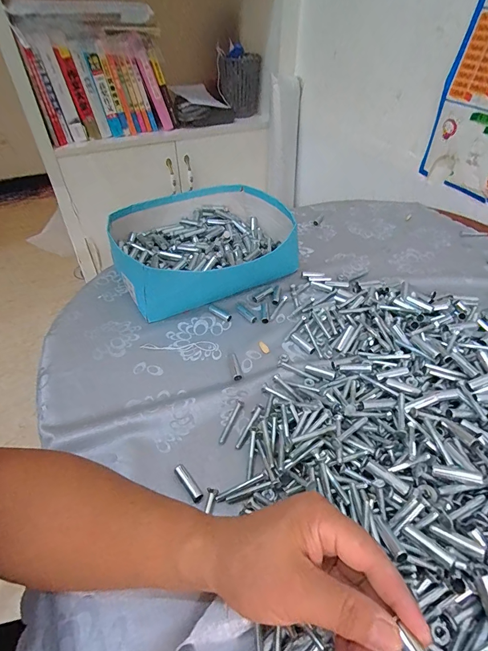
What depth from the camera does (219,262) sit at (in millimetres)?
547

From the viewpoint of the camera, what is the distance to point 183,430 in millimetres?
394

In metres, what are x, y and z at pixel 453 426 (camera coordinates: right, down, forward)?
(0.224, 0.108, 0.372)

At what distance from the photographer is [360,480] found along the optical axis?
1.076ft

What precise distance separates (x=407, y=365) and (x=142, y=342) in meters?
0.36

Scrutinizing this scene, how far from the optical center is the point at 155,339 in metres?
0.50

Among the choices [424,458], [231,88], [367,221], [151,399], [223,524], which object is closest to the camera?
[223,524]

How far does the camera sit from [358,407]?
0.38 m

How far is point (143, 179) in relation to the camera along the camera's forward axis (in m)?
1.21

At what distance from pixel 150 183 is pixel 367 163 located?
0.72 meters

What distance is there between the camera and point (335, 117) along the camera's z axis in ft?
3.69

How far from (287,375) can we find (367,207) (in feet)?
1.79

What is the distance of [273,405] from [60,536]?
0.772 feet

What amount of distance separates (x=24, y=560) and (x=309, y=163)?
135.6 centimetres

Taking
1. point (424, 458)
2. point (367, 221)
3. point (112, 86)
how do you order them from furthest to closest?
point (112, 86) → point (367, 221) → point (424, 458)

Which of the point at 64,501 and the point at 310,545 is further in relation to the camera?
the point at 64,501

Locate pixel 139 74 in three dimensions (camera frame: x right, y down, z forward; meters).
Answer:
(-0.310, -0.748, 1.033)

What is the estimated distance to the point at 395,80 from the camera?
84.6 cm

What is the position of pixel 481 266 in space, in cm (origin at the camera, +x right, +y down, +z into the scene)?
(42.8, -10.6, 62.4)

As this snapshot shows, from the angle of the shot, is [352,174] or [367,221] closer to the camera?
[367,221]

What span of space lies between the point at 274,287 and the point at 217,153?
866mm

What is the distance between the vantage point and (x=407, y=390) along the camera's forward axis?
40.6 cm
